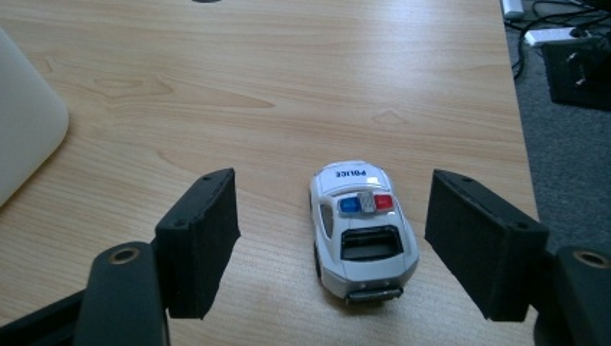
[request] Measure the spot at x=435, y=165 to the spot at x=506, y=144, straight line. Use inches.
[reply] 1.8
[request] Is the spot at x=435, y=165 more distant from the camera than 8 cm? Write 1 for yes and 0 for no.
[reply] 1
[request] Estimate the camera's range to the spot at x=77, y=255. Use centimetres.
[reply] 15.1
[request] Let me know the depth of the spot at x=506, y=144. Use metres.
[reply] 0.179
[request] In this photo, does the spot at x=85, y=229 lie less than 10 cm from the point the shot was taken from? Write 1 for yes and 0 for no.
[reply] 0
